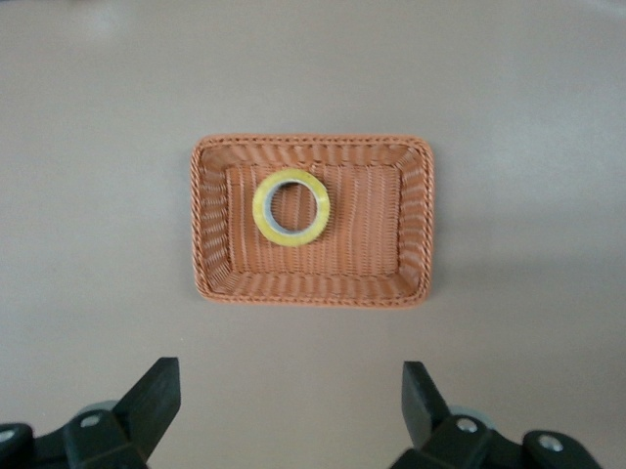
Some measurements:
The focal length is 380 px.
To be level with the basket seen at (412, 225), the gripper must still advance forty centimetres.
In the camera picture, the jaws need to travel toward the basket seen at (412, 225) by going up.
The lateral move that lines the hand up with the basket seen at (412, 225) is fifteen centimetres right.
